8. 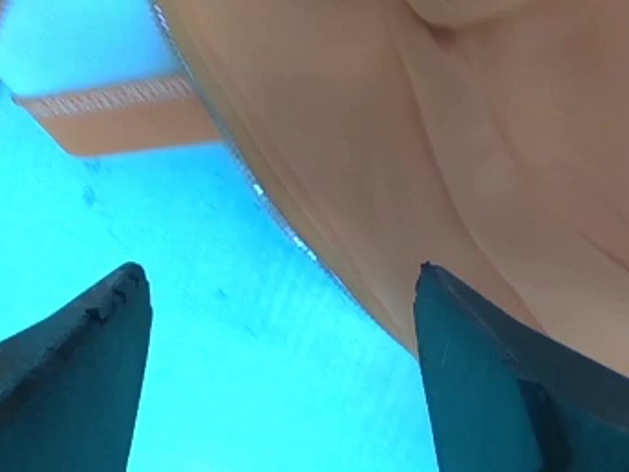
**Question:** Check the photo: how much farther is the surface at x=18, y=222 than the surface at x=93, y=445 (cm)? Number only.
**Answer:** 13.7

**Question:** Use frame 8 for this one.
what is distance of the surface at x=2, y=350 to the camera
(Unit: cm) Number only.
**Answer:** 9.6

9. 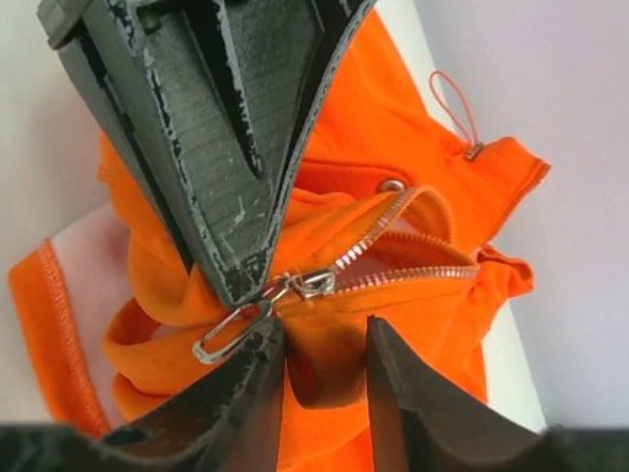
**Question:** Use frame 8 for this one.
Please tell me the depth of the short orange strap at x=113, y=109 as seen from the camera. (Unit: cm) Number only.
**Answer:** 21.9

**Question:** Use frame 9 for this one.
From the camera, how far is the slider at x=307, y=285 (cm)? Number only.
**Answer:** 16.2

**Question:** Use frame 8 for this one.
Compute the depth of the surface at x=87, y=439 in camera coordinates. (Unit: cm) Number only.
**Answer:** 10.2

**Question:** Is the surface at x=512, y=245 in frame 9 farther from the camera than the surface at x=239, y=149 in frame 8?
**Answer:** yep

